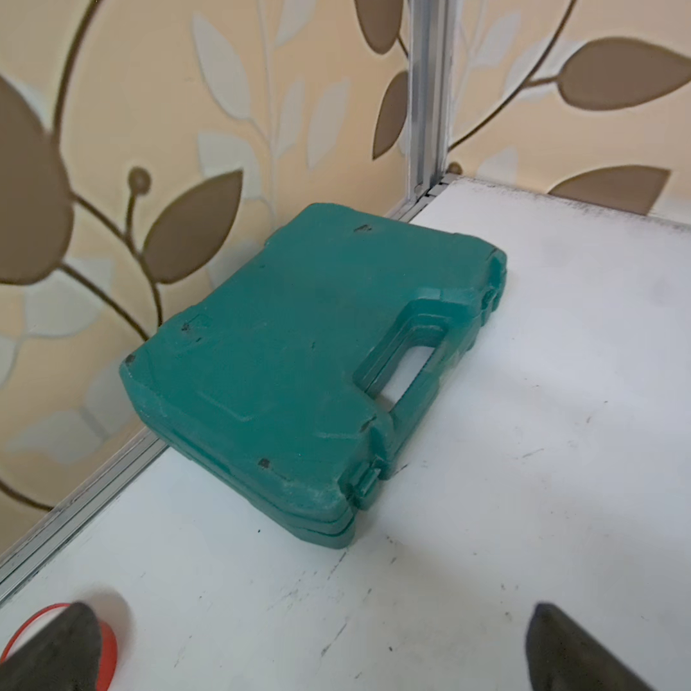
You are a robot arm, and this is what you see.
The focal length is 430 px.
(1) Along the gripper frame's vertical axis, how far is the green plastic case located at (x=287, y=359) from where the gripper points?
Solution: 2.1 centimetres down
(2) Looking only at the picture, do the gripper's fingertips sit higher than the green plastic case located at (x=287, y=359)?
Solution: no
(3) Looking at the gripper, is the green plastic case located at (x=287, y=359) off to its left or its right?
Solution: left
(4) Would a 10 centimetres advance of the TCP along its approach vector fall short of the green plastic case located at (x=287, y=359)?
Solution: yes
